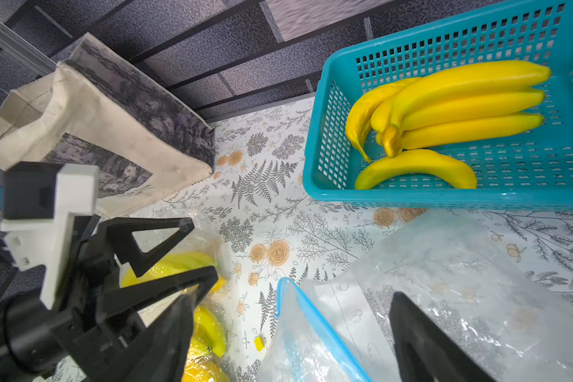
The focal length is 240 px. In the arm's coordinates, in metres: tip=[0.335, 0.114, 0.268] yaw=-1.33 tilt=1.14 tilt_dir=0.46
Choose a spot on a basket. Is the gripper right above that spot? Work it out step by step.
Basket: pixel (559, 166)
Going straight down, the gripper lands at: (382, 340)
Gap right in the image ≈ 0.241 m
Gap up in the image ≈ 0.159 m
Image right, in the arm's axes = (cos(yaw), sin(yaw)) = (cos(-1.33), sin(-1.33)) = (0.238, -0.971)
Image up, in the arm's axes = (-sin(yaw), cos(yaw)) = (0.971, 0.238)
Move = gap right * image right + gap up * image up = 0.241 * (0.238, -0.971) + 0.159 * (0.971, 0.238) = (0.212, -0.196) m
New position = tip + move = (0.335, 0.114) + (0.212, -0.196) = (0.547, -0.082) m
Length of the move = sqrt(0.212^2 + (-0.196)^2) = 0.289 m
Lined up (within 0.02 m)? 0.289 >= 0.02, so no
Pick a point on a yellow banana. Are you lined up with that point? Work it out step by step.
Yellow banana: pixel (488, 128)
Going straight down, the gripper lands at: (382, 340)
Gap right in the image ≈ 0.183 m
Gap up in the image ≈ 0.209 m
Image right, in the arm's axes = (cos(yaw), sin(yaw)) = (cos(-1.33), sin(-1.33)) = (0.238, -0.971)
Image up, in the arm's axes = (-sin(yaw), cos(yaw)) = (0.971, 0.238)
Move = gap right * image right + gap up * image up = 0.183 * (0.238, -0.971) + 0.209 * (0.971, 0.238) = (0.246, -0.128) m
New position = tip + move = (0.335, 0.114) + (0.246, -0.128) = (0.581, -0.014) m
Length of the move = sqrt(0.246^2 + (-0.128)^2) = 0.277 m
Lined up (within 0.02 m)? 0.277 >= 0.02, so no
